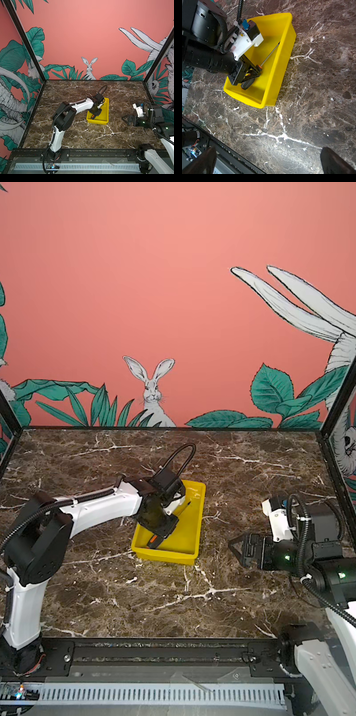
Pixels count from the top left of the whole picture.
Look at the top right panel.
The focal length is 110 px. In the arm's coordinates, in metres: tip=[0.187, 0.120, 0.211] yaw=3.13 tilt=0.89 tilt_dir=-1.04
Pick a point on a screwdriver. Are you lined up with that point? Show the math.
Screwdriver: at (269, 56)
Going straight down, the gripper lands at: (310, 132)
Error right in the image ≈ -0.107 m
Error up in the image ≈ 0.232 m
Image right, in the arm's axes = (cos(yaw), sin(yaw)) = (cos(3.13), sin(3.13)) = (-1.000, 0.012)
Image up, in the arm's axes = (-sin(yaw), cos(yaw)) = (-0.012, -1.000)
Move = error right · image right + error up · image up = -0.107 · (-1.000, 0.012) + 0.232 · (-0.012, -1.000) = (0.104, -0.233) m
Goal = tip + move = (0.187, 0.120) + (0.104, -0.233) = (0.291, -0.113) m
Length of the move = √(0.104² + (-0.233)²) = 0.255 m
Lined up (within 0.02 m)? 0.255 ≥ 0.02, so no
